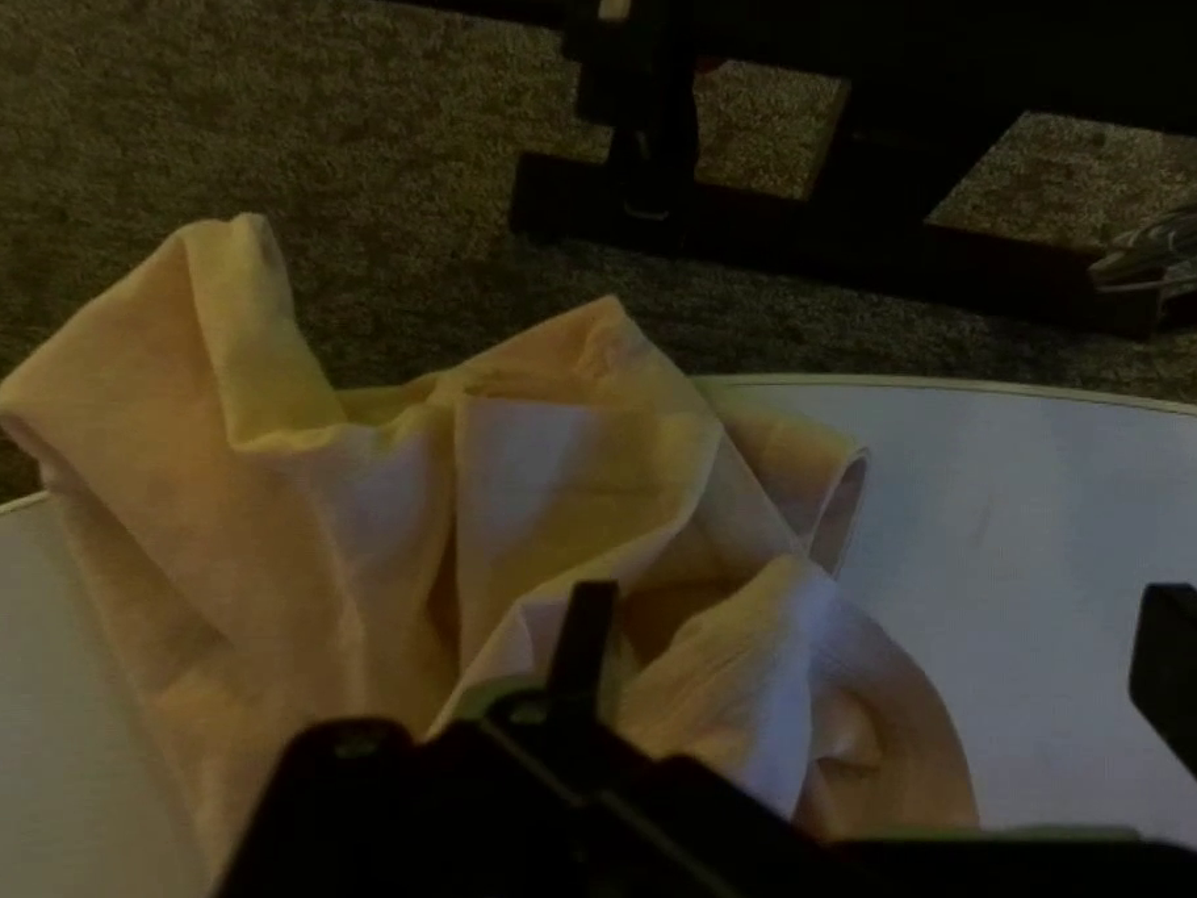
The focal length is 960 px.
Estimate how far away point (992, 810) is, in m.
0.264
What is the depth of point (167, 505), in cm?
24.3
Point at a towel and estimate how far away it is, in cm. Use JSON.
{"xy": [334, 541], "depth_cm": 22.2}
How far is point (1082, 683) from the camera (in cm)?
26.0
